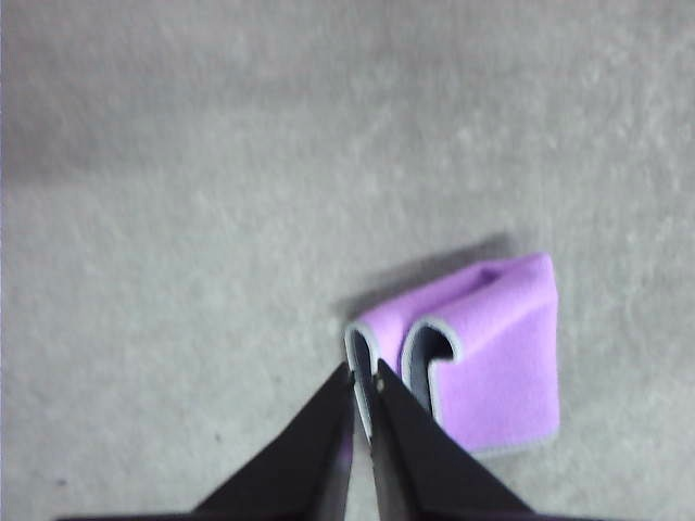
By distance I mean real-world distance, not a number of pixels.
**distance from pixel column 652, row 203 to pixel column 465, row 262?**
In the real scene, pixel column 652, row 203 and pixel column 465, row 262 are separated by 7.3 inches, point to point.

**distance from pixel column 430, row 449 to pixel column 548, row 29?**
In the real scene, pixel column 430, row 449 and pixel column 548, row 29 are separated by 13.4 inches, point to point.

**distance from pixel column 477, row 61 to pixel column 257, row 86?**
In the real scene, pixel column 477, row 61 and pixel column 257, row 86 are separated by 5.7 inches, point to point.

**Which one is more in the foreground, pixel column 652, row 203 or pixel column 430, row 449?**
From the camera's viewpoint, the closer of pixel column 652, row 203 and pixel column 430, row 449 is pixel column 430, row 449.

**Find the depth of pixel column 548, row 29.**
The depth of pixel column 548, row 29 is 13.4 inches.

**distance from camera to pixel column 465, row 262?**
The depth of pixel column 465, row 262 is 12.9 inches.

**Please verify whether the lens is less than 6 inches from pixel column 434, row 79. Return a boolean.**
False

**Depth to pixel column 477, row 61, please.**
The z-distance from the camera to pixel column 477, row 61 is 12.5 inches.

